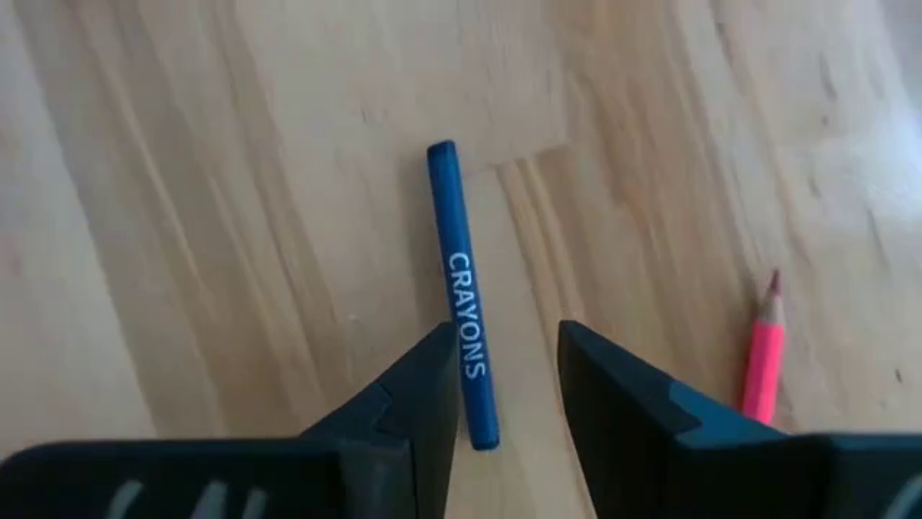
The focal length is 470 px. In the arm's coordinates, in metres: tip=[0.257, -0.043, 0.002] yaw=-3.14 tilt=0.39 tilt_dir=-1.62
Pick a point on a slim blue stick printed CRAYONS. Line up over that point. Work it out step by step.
Slim blue stick printed CRAYONS: at (461, 293)
Spot straight below the gripper: (508, 331)
Error right in the image ≈ -0.012 m
Error up in the image ≈ 0.011 m
Image right, in the arm's axes = (cos(yaw), sin(yaw)) = (cos(-3.14), sin(-3.14)) = (-1.000, -0.002)
Image up, in the arm's axes = (-sin(yaw), cos(yaw)) = (0.002, -1.000)
Move = error right * image right + error up * image up = -0.012 * (-1.000, -0.002) + 0.011 * (0.002, -1.000) = (0.012, -0.011) m
Goal = tip + move = (0.257, -0.043) + (0.012, -0.011) = (0.269, -0.054) m
Distance to move = sqrt(0.012^2 + (-0.011)^2) = 0.016 m
Lined up already (within 0.02 m)? 0.016 < 0.02, so yes
